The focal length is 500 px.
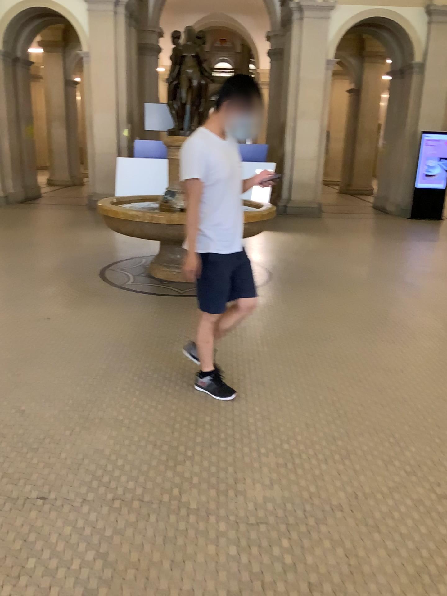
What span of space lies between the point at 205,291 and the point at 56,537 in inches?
53.2

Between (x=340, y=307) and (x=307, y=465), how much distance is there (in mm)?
2435

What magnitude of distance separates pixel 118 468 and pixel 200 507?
45 cm

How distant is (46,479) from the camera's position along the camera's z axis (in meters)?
2.17

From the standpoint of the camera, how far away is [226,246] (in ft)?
8.72

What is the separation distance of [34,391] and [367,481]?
1.91 m

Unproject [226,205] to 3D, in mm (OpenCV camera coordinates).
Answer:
(7, -479, 2607)

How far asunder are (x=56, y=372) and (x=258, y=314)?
180cm

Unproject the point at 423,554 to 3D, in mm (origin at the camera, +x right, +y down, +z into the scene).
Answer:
(736, 953, 1837)

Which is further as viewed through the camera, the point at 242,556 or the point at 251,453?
the point at 251,453

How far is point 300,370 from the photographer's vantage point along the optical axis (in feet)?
10.9

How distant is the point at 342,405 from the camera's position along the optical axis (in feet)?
9.43

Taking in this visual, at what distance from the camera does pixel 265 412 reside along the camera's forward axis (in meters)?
2.78

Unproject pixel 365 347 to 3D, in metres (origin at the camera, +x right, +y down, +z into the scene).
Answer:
(1.06, 0.38, 3.72)

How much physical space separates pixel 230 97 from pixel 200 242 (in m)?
0.73

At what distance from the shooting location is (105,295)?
4.68 metres

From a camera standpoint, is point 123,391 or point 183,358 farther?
point 183,358

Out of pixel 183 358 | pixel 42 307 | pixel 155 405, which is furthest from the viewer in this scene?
pixel 42 307

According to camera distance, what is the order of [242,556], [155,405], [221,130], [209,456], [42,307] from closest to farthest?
[242,556], [209,456], [221,130], [155,405], [42,307]

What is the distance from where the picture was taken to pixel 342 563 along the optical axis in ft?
5.84

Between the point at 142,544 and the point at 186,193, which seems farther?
the point at 186,193

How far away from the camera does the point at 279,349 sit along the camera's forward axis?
3.64m

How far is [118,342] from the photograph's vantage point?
368 cm
